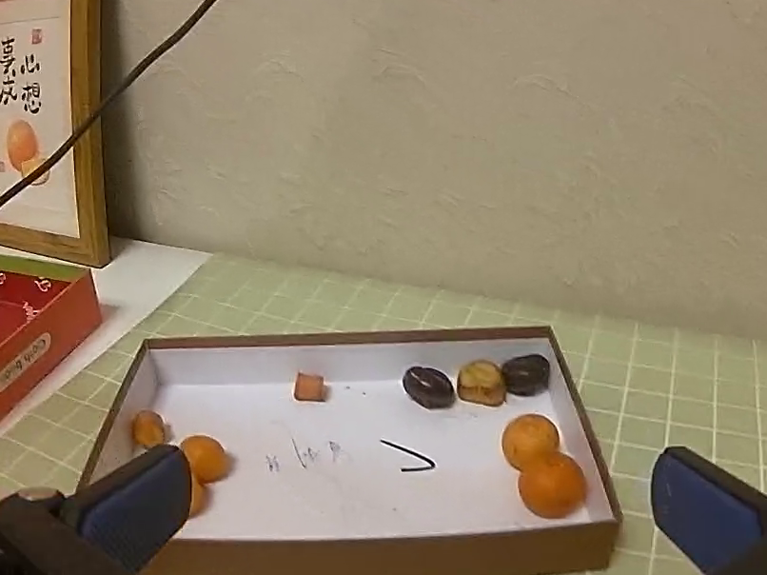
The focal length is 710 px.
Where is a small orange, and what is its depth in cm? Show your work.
Pixel: (528, 436)
Edge pixels: (502, 450), (554, 425)
Apparent size = √((554 − 502)² + (450 − 425)²) = 58 px
Actual size ≈ 3.7 cm
Depth = focal length × actual size / apparent size = 710 × 3.7 / 58 = 45.3 cm
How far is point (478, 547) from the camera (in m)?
0.366
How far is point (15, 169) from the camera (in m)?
0.731
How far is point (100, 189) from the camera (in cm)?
70.7
